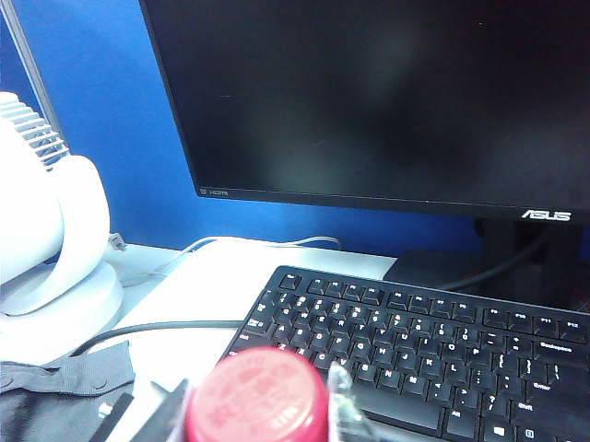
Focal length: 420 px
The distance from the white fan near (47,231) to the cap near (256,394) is 17.6 inches.
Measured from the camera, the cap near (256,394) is 3.7 inches away.
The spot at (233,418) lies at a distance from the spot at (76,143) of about 28.3 inches.
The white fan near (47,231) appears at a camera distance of 17.9 inches.
